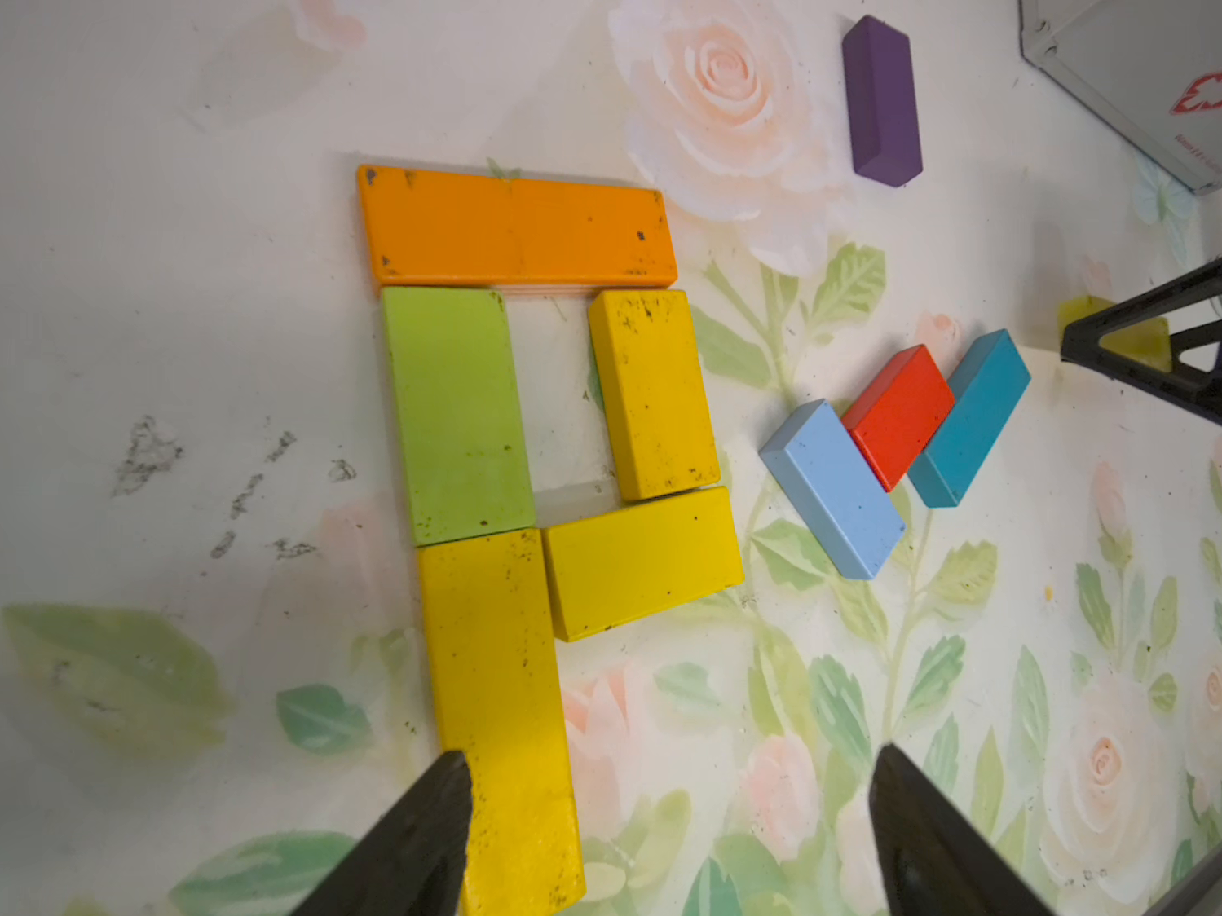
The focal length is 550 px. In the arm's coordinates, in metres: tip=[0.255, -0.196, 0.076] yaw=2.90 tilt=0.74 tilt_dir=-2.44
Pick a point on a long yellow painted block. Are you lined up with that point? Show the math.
Long yellow painted block: at (501, 728)
Spot straight below the gripper: (560, 687)
Offset right in the image ≈ -0.020 m
Offset up in the image ≈ -0.003 m
Image right, in the arm's axes = (cos(yaw), sin(yaw)) = (cos(2.90), sin(2.90)) = (-0.971, 0.239)
Image up, in the arm's axes = (-sin(yaw), cos(yaw)) = (-0.239, -0.971)
Move = offset right × image right + offset up × image up = -0.020 × (-0.971, 0.239) + (-0.003) × (-0.239, -0.971) = (0.020, -0.002) m
Goal = tip + move = (0.255, -0.196) + (0.020, -0.002) = (0.275, -0.198) m
Distance to move = √(0.020² + (-0.002)²) = 0.02010 m
Lined up (within 0.02 m)? 0.02010 ≥ 0.02, so no
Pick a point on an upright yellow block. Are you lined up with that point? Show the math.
Upright yellow block: at (652, 394)
Spot straight below the gripper: (560, 687)
Offset right in the image ≈ 0.022 m
Offset up in the image ≈ 0.081 m
Image right, in the arm's axes = (cos(yaw), sin(yaw)) = (cos(2.90), sin(2.90)) = (-0.971, 0.239)
Image up, in the arm's axes = (-sin(yaw), cos(yaw)) = (-0.239, -0.971)
Move = offset right × image right + offset up × image up = 0.022 × (-0.971, 0.239) + 0.081 × (-0.239, -0.971) = (-0.041, -0.073) m
Goal = tip + move = (0.255, -0.196) + (-0.041, -0.073) = (0.214, -0.269) m
Distance to move = √((-0.041)² + (-0.073)²) = 0.084 m
Lined up (within 0.02 m)? 0.084 ≥ 0.02, so no
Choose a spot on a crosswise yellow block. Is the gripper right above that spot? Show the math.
Crosswise yellow block: at (644, 563)
Spot straight below the gripper: (560, 687)
Offset right in the image ≈ 0.020 m
Offset up in the image ≈ 0.034 m
Image right, in the arm's axes = (cos(yaw), sin(yaw)) = (cos(2.90), sin(2.90)) = (-0.971, 0.239)
Image up, in the arm's axes = (-sin(yaw), cos(yaw)) = (-0.239, -0.971)
Move = offset right × image right + offset up × image up = 0.020 × (-0.971, 0.239) + 0.034 × (-0.239, -0.971) = (-0.028, -0.028) m
Goal = tip + move = (0.255, -0.196) + (-0.028, -0.028) = (0.227, -0.224) m
Distance to move = √((-0.028)² + (-0.028)²) = 0.040 m
Lined up (within 0.02 m)? 0.040 ≥ 0.02, so no
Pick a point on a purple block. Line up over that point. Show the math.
Purple block: at (883, 103)
Spot straight below the gripper: (560, 687)
Offset right in the image ≈ 0.134 m
Offset up in the image ≈ 0.213 m
Image right, in the arm's axes = (cos(yaw), sin(yaw)) = (cos(2.90), sin(2.90)) = (-0.971, 0.239)
Image up, in the arm's axes = (-sin(yaw), cos(yaw)) = (-0.239, -0.971)
Move = offset right × image right + offset up × image up = 0.134 × (-0.971, 0.239) + 0.213 × (-0.239, -0.971) = (-0.181, -0.175) m
Goal = tip + move = (0.255, -0.196) + (-0.181, -0.175) = (0.074, -0.371) m
Distance to move = √((-0.181)² + (-0.175)²) = 0.252 m
Lined up already (within 0.02 m)? 0.252 ≥ 0.02, so no
